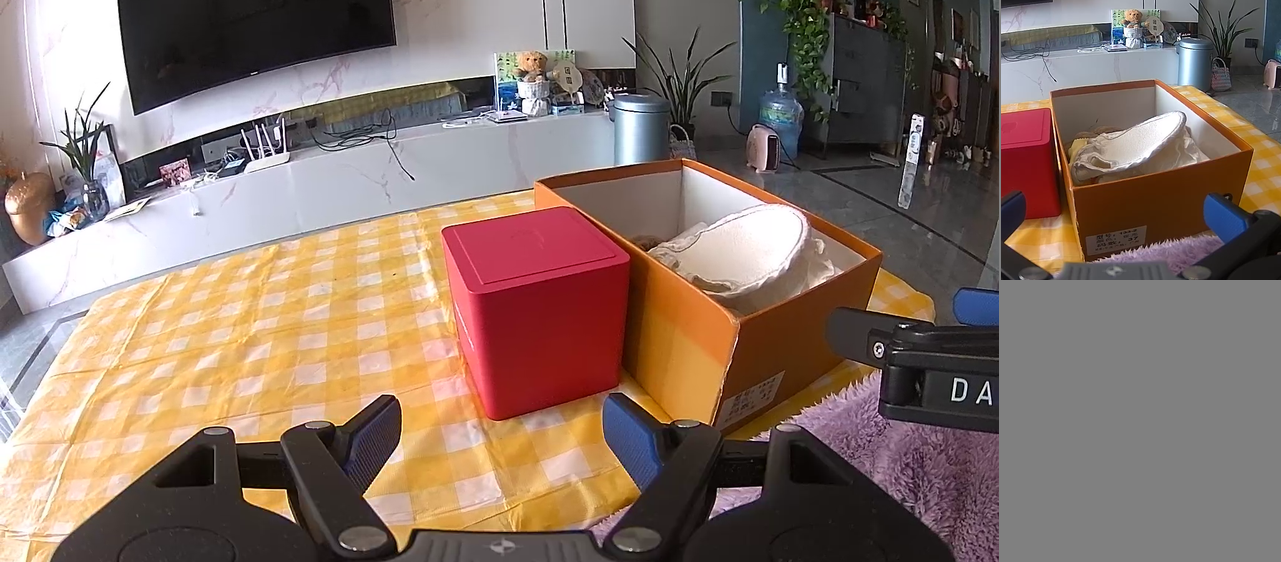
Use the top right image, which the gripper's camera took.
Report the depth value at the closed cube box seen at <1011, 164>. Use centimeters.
31.0 cm
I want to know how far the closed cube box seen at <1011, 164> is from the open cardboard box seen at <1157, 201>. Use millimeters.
178 mm
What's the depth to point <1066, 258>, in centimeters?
30.1 cm
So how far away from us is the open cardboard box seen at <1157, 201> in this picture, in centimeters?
28.7 cm
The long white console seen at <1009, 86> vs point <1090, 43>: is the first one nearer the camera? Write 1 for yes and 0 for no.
1
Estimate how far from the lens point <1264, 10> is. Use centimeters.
227.6 cm
